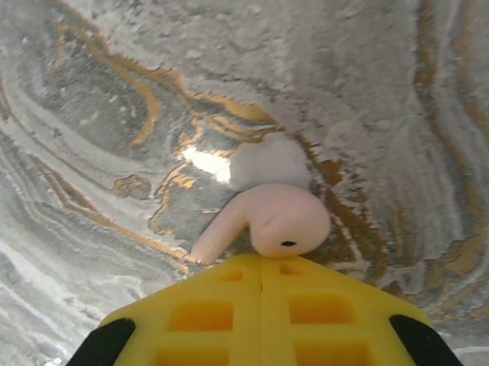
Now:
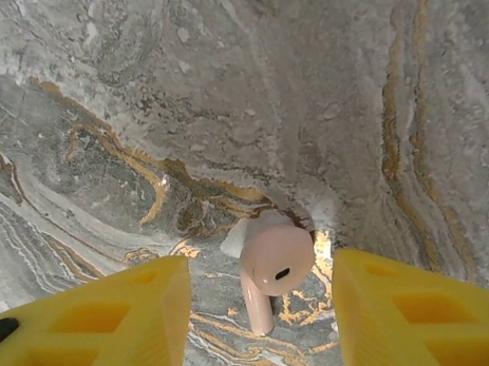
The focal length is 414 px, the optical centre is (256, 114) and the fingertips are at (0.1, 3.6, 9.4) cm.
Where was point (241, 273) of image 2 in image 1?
[241, 211]
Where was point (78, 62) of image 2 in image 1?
out of view
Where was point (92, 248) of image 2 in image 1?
[81, 173]
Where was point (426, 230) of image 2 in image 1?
[465, 165]
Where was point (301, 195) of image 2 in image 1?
[313, 115]
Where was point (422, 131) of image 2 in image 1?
[468, 33]
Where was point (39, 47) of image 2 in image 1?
out of view
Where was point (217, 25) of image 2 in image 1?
out of view
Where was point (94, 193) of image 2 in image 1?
[82, 109]
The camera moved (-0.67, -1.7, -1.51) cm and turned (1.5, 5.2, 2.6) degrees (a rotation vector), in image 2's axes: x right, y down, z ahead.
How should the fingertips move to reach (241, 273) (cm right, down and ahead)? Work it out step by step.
Match in image 1: (241, 211)
Lens distortion: small
Corrected for the turn = (241, 211) rotated by (-1.5, -5.2, -2.6) degrees = (208, 225)
Disparity in y = 225 - 273 = -48 px
Pixels from centre = 225 - 114 = 111 px
Depth = (focal length * move down - pixels from centre * move ahead) / disparity = (414 * (-1.7) - 111 * (-1.51)) / (-48) = (-703.8 - (-167.61)) / (-48) = -536.19 / (-48) = 11.2 cm
Right of the camera = (x - centre x) * depth / focal length = (241 - 256) * 11.2 / 414 = -0.4 cm
Down from the camera = (y - centre y) * depth / focal length = (273 - 114) * 11.2 / 414 = 4.3 cm
Offset = (right, down, depth) - fingertips = (-0.4, 4.3, 11.2) - (0.1, 3.6, 9.4) = (-0.5, 0.7, 1.8) cm
Between the fingers? maybe
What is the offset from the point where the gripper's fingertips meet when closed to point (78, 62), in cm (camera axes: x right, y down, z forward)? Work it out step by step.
Match in image 1: out of view, so can't triangulate
Estimated depth: about 9.4 cm
Right of the camera = (x - centre x) * depth / focal length = (78 - 256) * 9.4 / 414 = -4.0 cm
Down from the camera = (y - centre y) * depth / focal length = (62 - 114) * 9.4 / 414 = -1.2 cm
Offset = (right, down, depth) - fingertips = (-4.0, -1.2, 9.4) - (0.1, 3.6, 9.4) = (-4.1, -4.8, 0.0) cm
Between the fingers? no
